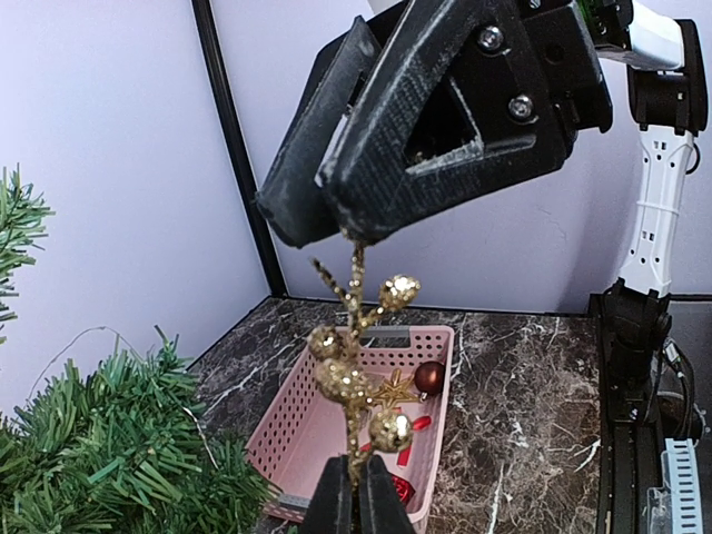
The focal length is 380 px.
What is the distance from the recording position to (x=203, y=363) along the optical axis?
70.3cm

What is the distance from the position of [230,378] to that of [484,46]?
0.66m

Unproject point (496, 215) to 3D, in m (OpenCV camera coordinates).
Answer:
(0.270, -0.096, 0.646)

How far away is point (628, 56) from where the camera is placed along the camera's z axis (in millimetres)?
184

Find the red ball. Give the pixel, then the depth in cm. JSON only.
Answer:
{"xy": [428, 377], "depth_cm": 48.9}

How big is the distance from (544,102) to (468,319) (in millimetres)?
601

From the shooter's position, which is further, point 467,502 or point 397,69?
point 467,502

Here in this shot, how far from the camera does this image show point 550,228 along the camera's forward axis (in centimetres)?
60.9

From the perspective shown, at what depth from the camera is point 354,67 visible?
0.322ft

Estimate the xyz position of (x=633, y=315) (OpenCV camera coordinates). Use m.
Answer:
(0.338, 0.055, 0.359)

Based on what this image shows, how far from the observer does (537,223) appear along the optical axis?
0.62 m

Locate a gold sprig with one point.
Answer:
(356,368)

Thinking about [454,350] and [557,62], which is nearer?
[557,62]

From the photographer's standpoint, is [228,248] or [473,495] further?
[228,248]

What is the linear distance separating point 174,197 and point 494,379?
0.67 meters

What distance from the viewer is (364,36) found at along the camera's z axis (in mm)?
104

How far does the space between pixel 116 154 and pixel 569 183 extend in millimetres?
794

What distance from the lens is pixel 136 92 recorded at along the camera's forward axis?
597mm

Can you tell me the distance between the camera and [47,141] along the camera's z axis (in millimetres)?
462
